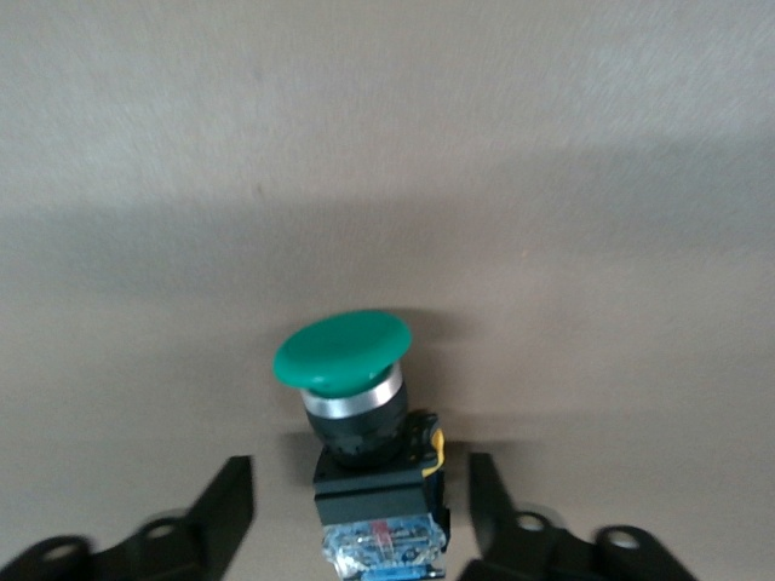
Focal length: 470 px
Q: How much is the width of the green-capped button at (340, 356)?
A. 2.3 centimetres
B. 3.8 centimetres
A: B.
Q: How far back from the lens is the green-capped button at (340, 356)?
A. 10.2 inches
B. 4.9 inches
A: B.
